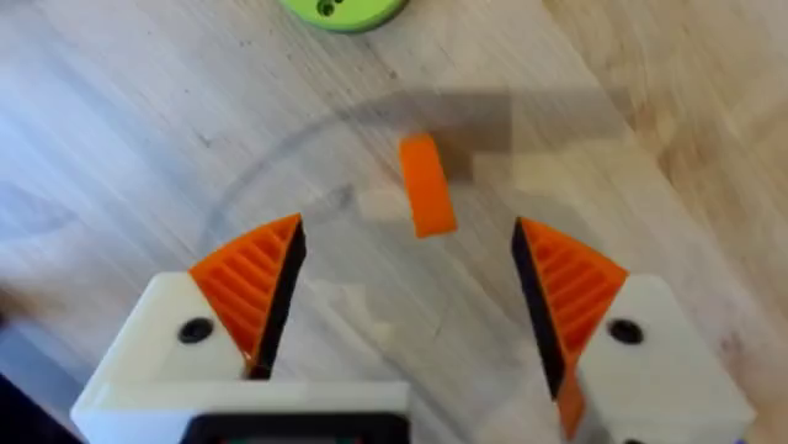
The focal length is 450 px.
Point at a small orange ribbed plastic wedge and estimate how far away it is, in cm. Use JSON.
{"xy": [426, 184], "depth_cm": 22.1}
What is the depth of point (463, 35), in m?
0.274
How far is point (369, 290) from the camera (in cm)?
31.4
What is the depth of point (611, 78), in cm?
28.0
